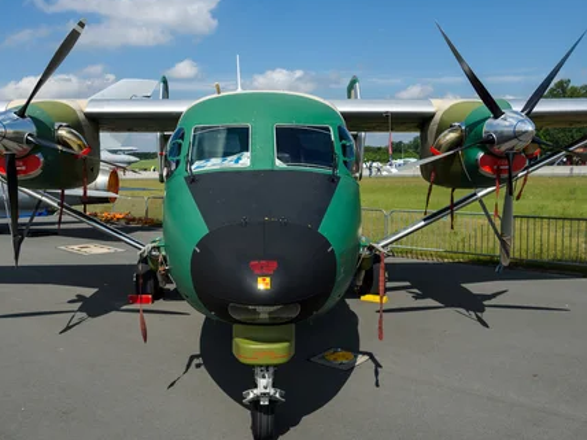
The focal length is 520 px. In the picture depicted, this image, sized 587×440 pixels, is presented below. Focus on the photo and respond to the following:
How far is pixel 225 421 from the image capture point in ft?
15.4

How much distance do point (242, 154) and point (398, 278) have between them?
682 cm

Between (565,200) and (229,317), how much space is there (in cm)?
3099

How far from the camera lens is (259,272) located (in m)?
3.77

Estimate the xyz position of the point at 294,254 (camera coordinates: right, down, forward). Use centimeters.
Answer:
(0, 25, 391)

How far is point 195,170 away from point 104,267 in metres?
7.86

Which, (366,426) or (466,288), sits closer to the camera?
(366,426)

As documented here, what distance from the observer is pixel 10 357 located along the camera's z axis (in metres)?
6.27

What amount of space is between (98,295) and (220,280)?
21.2 feet

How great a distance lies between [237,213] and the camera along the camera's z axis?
4.24 meters

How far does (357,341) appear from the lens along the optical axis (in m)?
7.03

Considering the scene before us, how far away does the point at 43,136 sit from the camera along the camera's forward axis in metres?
7.34

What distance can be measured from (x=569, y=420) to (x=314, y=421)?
7.56 feet

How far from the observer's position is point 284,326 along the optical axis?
4.17 meters

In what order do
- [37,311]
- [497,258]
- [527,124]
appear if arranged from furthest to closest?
[497,258] → [37,311] → [527,124]

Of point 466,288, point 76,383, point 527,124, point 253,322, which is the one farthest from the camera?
point 466,288

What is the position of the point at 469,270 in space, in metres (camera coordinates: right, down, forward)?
(3.98, 1.15, 12.10)

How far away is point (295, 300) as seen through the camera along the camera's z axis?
3.84 m

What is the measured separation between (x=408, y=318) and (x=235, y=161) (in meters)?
4.39

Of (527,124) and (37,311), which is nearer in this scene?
(527,124)

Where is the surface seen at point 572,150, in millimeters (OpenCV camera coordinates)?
(4186, -1055, 8060)

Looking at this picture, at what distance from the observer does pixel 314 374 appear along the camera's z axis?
5.82 m

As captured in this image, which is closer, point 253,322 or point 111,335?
point 253,322
